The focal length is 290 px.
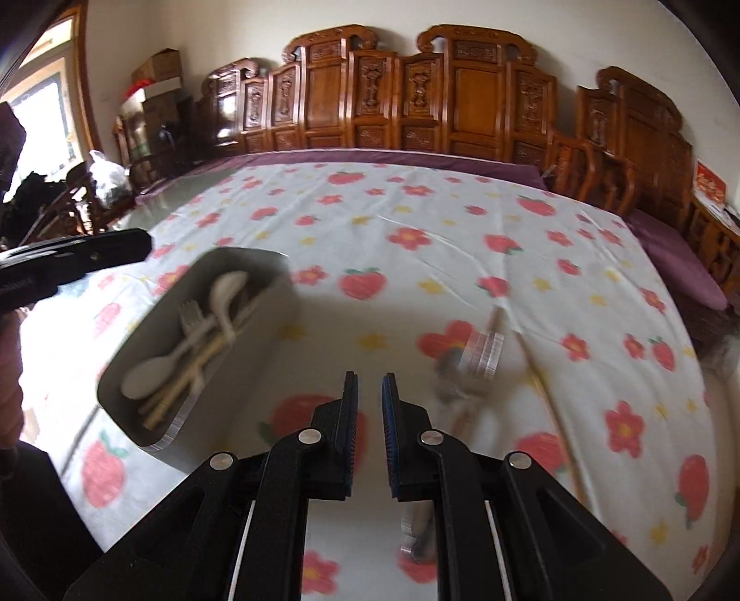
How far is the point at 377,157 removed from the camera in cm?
101.6

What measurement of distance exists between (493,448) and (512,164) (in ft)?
3.766

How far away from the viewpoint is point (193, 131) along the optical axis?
141.1cm

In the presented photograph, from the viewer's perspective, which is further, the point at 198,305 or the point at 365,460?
the point at 198,305

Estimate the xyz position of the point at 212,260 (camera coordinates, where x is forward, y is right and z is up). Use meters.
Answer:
(0.279, -0.173, 0.057)

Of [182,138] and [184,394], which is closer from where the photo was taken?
[184,394]

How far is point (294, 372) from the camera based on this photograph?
8.99 inches

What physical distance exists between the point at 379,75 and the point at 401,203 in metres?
1.025

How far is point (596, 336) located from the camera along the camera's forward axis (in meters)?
0.229

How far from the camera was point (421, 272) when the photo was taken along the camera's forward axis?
31.0 centimetres

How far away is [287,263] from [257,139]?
152.6cm

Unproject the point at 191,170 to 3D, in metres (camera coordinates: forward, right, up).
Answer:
(1.335, -1.078, 0.865)

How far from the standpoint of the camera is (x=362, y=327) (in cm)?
26.0

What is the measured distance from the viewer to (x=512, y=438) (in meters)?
0.175

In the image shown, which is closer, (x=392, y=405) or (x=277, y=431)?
(x=392, y=405)

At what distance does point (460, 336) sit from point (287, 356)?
0.506ft

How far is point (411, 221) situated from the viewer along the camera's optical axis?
0.393 meters

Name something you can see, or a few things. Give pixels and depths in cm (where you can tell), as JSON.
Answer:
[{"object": "spoon", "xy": [147, 376], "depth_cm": 20.3}, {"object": "chopstick", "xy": [541, 383], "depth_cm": 20.2}, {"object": "grey tray", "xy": [241, 253], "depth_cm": 27.6}, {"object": "clear block", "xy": [483, 351]}, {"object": "fork", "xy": [191, 317], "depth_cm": 25.6}]
